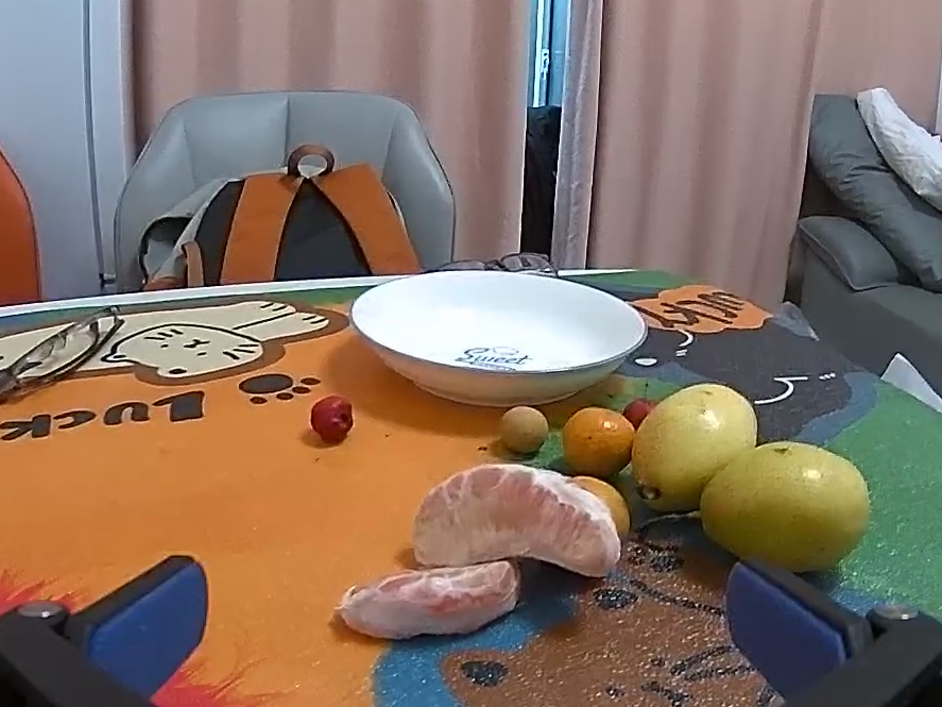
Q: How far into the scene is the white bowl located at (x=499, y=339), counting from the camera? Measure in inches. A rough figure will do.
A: It's 23in away.
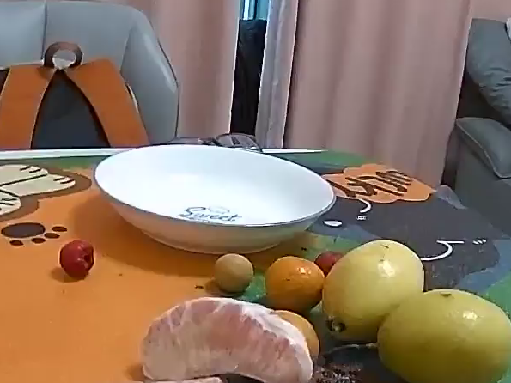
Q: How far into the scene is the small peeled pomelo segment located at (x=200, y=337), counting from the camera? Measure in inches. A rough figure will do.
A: It's 13in away.
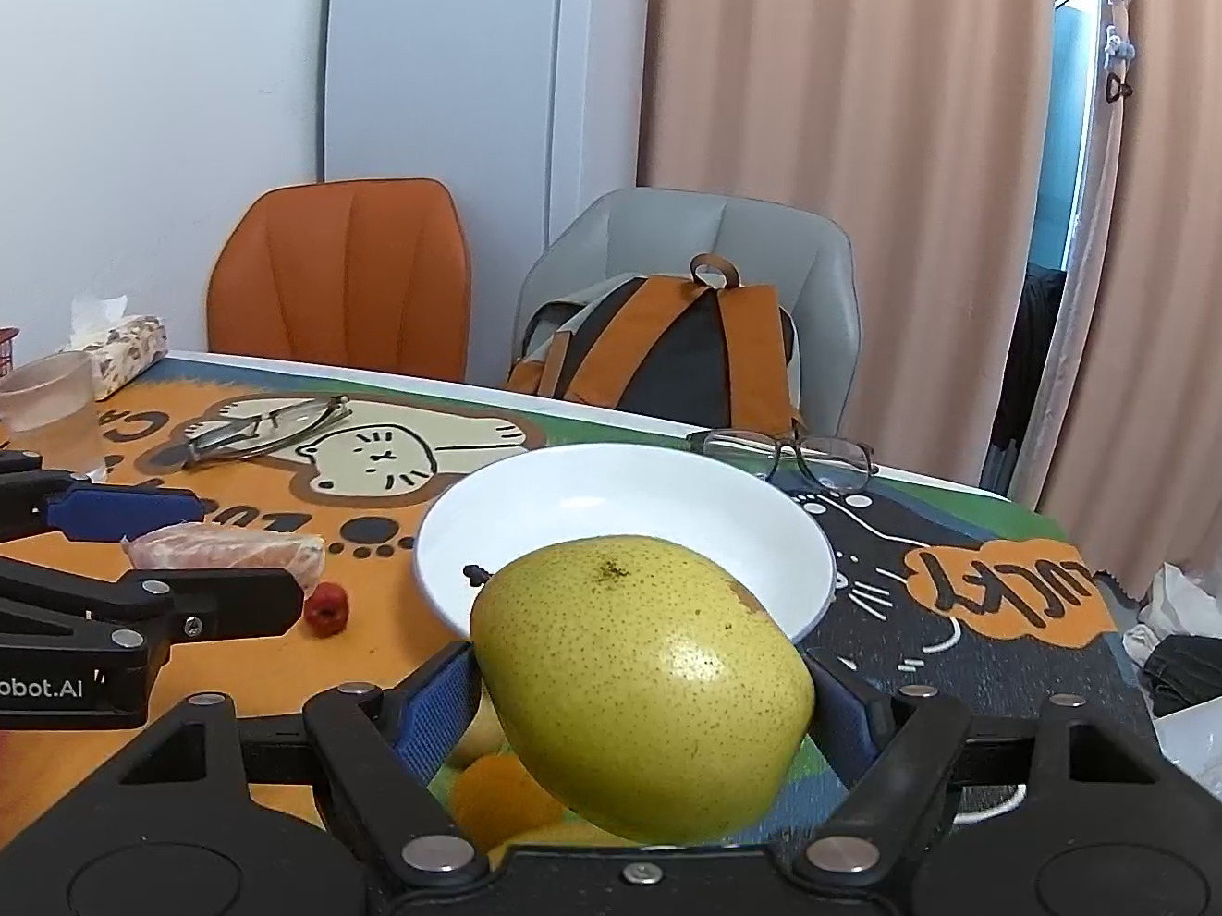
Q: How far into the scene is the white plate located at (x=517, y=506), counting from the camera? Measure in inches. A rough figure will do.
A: It's 15in away.
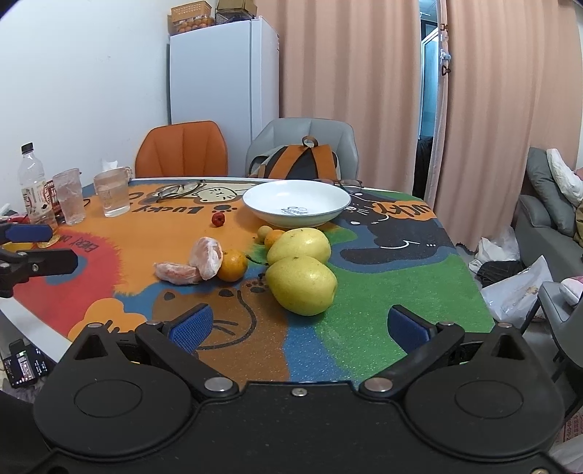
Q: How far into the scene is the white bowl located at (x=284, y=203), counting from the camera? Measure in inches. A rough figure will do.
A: It's 22in away.
